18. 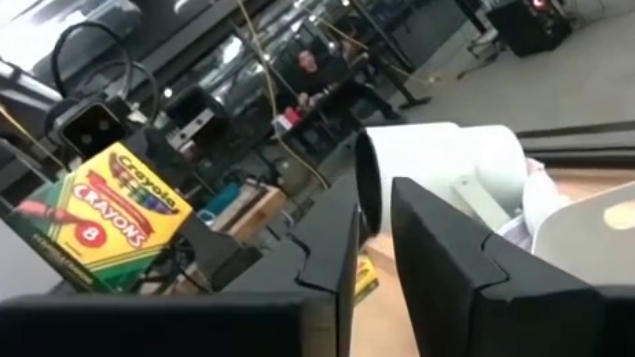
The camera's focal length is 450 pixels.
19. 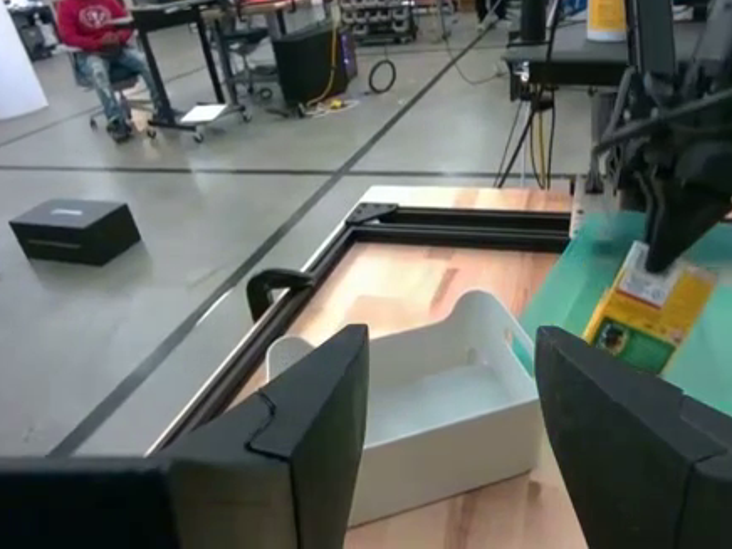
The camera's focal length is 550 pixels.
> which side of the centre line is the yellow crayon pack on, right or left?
Right
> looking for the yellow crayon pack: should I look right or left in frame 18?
Left
